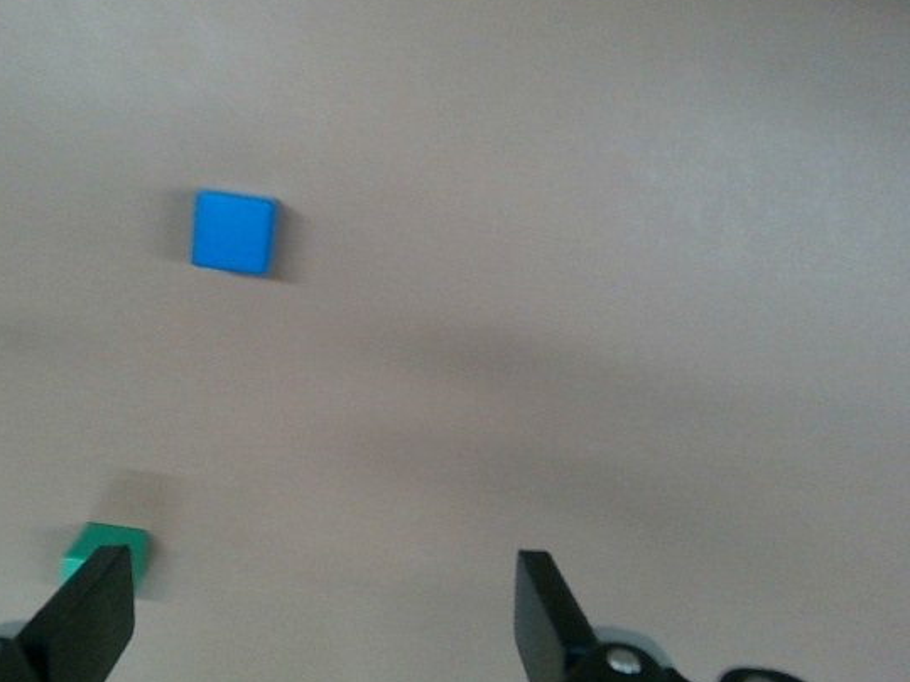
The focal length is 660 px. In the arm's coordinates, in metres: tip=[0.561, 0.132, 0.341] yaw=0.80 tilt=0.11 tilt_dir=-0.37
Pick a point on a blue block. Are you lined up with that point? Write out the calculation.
Blue block: at (232, 223)
Where the gripper would land: (336, 311)
Gap right in the picture ~ -0.068 m
Gap up in the picture ~ 0.070 m
Picture right, in the arm's axes = (cos(yaw), sin(yaw)) = (cos(0.80), sin(0.80)) = (0.697, 0.717)
Picture up, in the arm's axes = (-sin(yaw), cos(yaw)) = (-0.717, 0.697)
Move = gap right * picture right + gap up * picture up = -0.068 * (0.697, 0.717) + 0.070 * (-0.717, 0.697) = (-0.098, 0.000) m
Target = tip + move = (0.561, 0.132) + (-0.098, 0.000) = (0.463, 0.132) m
Length of the move = sqrt((-0.098)**2 + 0.000**2) = 0.098 m
Lined up (within 0.02 m)? 0.098 >= 0.02, so no
